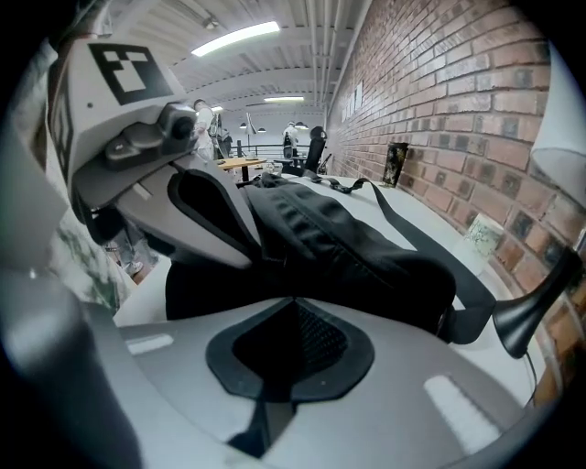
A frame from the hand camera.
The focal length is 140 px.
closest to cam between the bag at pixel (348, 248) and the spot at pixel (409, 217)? It looks like the bag at pixel (348, 248) is nearer.
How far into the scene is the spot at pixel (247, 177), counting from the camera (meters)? About 1.550 meters.
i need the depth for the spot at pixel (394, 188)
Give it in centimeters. Around 53.4 centimeters.
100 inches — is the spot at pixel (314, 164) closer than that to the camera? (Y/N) Y
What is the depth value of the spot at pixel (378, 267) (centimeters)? Maybe 8.0 centimeters.
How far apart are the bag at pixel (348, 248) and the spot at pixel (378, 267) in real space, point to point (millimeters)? Close to 24 millimeters.
